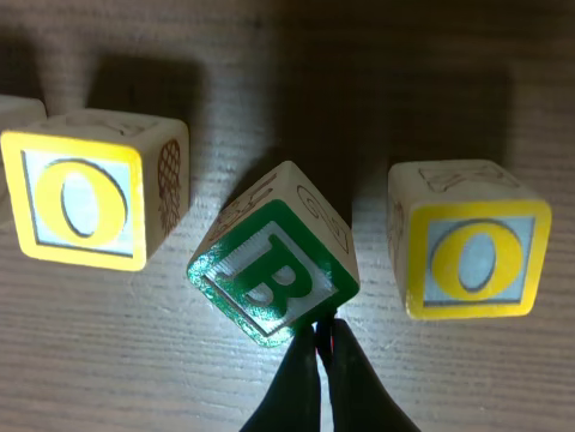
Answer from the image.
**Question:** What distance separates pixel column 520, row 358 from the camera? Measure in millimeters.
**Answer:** It's roughly 128 mm from the lens.

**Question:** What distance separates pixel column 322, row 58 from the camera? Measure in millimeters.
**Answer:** It's roughly 98 mm from the lens.

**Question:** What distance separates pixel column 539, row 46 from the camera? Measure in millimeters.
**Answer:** It's roughly 91 mm from the lens.

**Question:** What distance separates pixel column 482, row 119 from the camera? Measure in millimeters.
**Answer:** It's roughly 99 mm from the lens.

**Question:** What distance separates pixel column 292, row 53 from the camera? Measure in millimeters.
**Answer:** It's roughly 98 mm from the lens.

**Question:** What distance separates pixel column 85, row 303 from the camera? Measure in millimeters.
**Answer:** It's roughly 135 mm from the lens.

